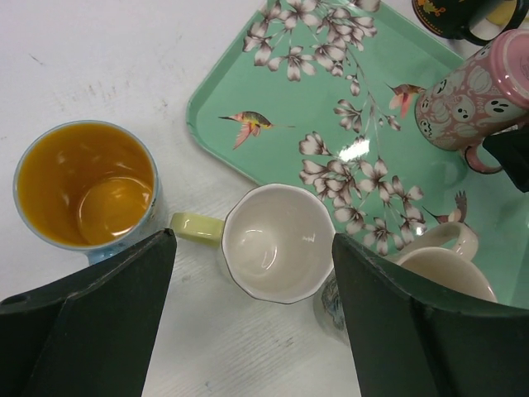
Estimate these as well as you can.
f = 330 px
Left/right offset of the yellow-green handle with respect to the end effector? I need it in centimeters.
left by 4.2

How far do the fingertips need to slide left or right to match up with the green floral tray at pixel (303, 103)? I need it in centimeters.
right by 4.9

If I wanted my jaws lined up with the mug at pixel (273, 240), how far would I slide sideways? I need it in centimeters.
right by 1.4

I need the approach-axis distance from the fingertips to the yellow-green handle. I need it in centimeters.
4.7

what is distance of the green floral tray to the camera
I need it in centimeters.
37.7

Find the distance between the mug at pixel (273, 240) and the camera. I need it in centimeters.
33.4

